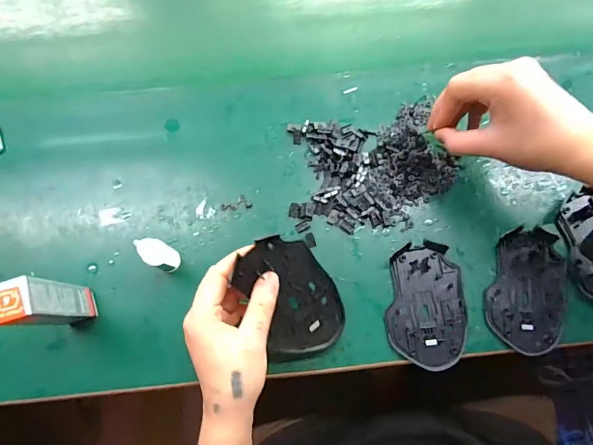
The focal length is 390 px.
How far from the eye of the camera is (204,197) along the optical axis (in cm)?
39.5

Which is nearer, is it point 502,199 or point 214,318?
point 214,318

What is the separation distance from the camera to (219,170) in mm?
402

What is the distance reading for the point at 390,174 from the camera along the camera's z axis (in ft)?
1.286

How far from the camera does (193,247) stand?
38.0cm

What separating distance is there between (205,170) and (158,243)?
0.097m

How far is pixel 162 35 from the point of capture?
447 mm

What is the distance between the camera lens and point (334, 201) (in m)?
0.386

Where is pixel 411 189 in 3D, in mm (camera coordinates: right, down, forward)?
(115, -31, 389)

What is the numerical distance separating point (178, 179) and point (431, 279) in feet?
0.871

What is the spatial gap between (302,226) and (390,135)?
5.10 inches

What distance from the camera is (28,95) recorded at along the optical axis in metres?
0.428

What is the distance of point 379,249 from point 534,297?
0.154 metres

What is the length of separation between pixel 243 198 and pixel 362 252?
129 millimetres

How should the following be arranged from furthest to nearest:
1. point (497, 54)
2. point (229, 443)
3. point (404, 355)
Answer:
point (497, 54), point (404, 355), point (229, 443)

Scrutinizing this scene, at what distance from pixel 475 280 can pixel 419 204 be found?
9.1cm

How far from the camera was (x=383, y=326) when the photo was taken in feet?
1.163

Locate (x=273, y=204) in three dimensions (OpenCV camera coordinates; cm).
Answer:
(-2.2, -1.6, 39.3)

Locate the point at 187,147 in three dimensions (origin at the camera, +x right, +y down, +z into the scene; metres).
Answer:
(-0.108, -0.073, 0.408)

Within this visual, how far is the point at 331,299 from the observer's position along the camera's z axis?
339mm

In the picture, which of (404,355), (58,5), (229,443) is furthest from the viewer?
(58,5)

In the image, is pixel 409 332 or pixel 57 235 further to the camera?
pixel 57 235

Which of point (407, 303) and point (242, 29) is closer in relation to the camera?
point (407, 303)
